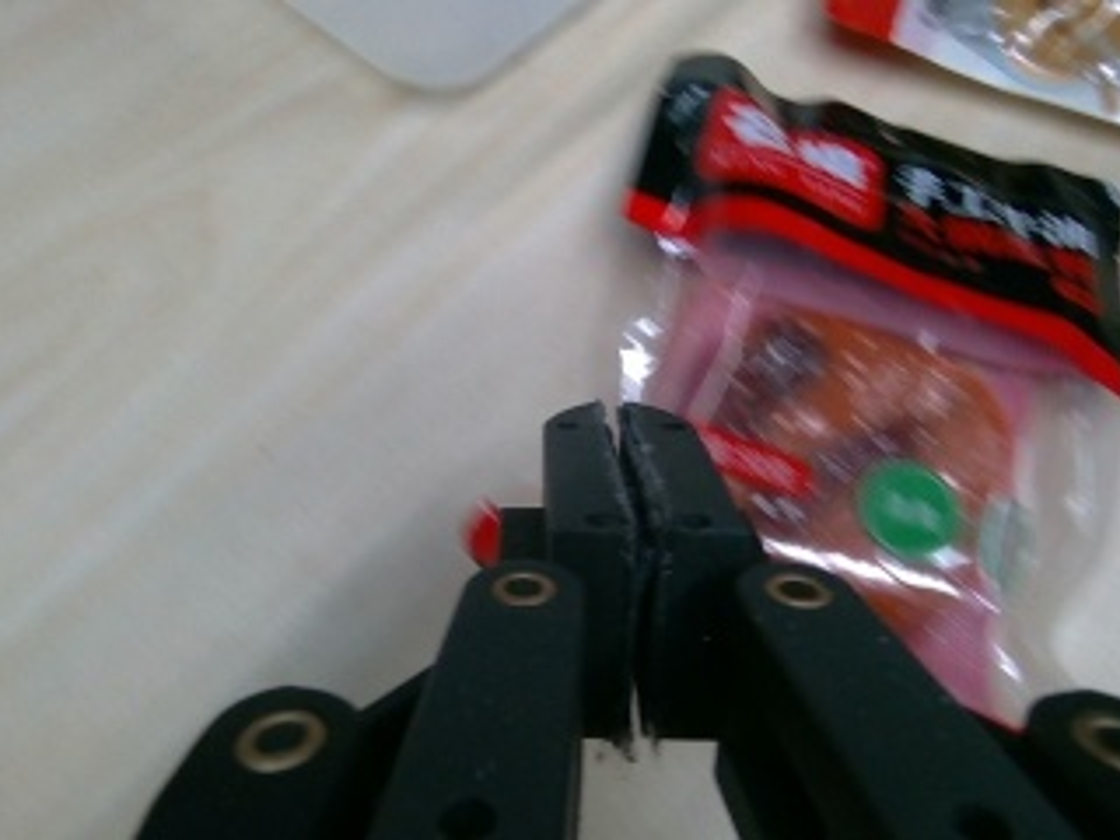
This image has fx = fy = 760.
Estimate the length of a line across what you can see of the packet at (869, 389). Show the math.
True size ~ 10.3 cm
Opposite edges: (656, 318), (1115, 471)
Apparent size = sqrt((1115 - 656)**2 + (471 - 318)**2) = 484 px
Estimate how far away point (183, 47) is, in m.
0.20
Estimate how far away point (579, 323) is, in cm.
17.1
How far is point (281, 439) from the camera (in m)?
0.16
